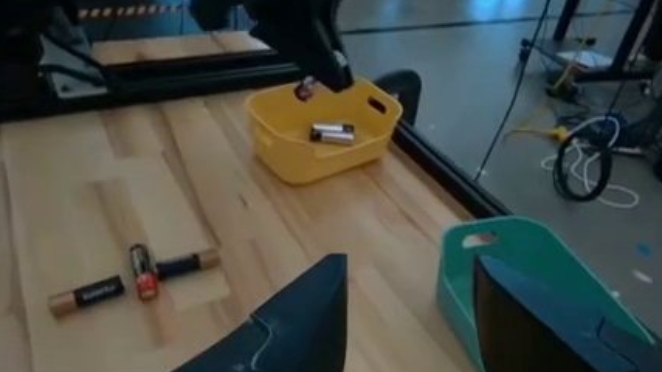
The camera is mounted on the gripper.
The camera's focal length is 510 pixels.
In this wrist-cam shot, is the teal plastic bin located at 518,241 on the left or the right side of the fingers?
Right

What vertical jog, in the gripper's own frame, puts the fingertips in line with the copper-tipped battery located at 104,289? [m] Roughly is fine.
0.14 m down

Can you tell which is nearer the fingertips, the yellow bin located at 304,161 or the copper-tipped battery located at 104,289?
The copper-tipped battery

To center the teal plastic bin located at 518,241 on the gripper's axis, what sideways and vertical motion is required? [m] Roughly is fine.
0.12 m right / 0.13 m down

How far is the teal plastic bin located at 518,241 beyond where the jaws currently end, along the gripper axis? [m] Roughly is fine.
0.29 m

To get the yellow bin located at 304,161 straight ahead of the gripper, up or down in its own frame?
Down

